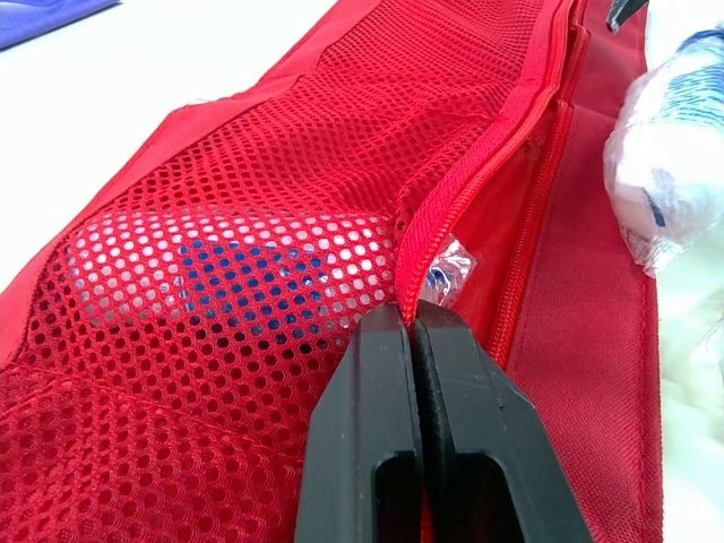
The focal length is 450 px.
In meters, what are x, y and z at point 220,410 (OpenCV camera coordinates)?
(-0.029, 0.027, 0.088)

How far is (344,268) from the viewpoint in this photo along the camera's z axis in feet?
0.34

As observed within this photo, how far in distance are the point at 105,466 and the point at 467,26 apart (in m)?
0.19

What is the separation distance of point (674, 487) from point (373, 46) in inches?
6.75

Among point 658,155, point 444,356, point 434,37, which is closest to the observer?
point 444,356

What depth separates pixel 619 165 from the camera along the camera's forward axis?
125 millimetres

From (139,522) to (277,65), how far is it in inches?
6.96

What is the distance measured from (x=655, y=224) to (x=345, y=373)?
0.11m

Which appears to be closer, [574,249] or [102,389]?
[102,389]

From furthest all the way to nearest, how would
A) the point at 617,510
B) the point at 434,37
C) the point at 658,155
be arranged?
1. the point at 434,37
2. the point at 658,155
3. the point at 617,510

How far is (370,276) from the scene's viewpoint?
10.2 cm

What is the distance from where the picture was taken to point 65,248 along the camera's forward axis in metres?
0.11

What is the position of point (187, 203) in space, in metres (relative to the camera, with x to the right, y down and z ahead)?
(-0.048, -0.020, 0.119)

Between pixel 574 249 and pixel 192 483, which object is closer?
pixel 192 483

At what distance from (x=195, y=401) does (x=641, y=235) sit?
0.13 meters

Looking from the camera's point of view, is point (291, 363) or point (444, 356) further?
point (291, 363)

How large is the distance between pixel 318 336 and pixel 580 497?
0.206 feet

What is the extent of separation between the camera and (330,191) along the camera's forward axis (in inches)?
4.85

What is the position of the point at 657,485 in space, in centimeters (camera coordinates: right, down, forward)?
(6.0, 4.3, 9.0)

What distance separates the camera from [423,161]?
0.431 ft

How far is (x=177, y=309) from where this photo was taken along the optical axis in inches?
3.91

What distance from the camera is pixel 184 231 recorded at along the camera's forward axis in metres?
0.11

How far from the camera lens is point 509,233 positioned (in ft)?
0.41
